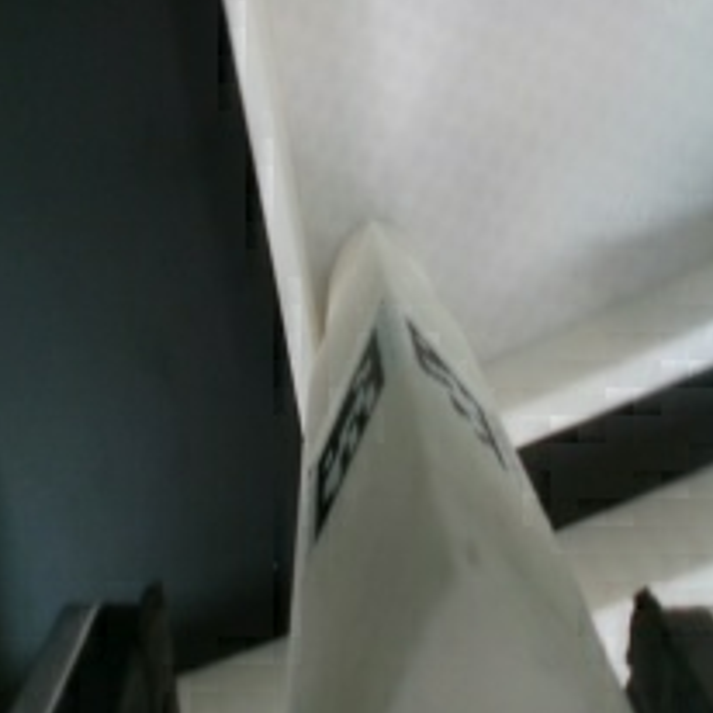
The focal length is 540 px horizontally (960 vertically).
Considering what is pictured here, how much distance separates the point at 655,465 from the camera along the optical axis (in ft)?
0.63

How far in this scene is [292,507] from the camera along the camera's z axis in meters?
0.19

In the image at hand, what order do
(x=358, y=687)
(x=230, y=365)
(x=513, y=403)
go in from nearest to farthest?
1. (x=358, y=687)
2. (x=513, y=403)
3. (x=230, y=365)

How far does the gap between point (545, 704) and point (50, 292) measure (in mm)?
174

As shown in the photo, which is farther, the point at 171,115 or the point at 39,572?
the point at 39,572

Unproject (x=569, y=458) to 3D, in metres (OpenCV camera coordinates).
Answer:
(0.075, 0.020, 0.191)

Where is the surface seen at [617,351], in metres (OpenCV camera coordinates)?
(0.079, -0.001, 0.165)

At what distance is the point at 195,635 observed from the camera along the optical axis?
19.9 cm

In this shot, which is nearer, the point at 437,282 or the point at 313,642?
the point at 313,642

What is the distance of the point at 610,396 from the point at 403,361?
98mm

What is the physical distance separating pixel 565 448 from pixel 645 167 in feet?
0.19

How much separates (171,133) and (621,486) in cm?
16.6

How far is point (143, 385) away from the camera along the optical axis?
18.2 cm

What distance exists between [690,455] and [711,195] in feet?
0.17

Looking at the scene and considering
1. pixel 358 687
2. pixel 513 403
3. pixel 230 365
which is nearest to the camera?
pixel 358 687

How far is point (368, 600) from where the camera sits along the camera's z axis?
2.51 inches

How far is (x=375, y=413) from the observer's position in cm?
8.8

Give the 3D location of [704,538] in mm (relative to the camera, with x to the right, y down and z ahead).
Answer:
(112, 33, 176)

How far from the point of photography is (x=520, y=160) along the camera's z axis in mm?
172

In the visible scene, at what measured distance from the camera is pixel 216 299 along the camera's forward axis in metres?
0.18

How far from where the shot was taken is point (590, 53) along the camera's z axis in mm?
167

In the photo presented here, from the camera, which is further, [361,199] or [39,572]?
[39,572]

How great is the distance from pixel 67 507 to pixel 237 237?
0.08m
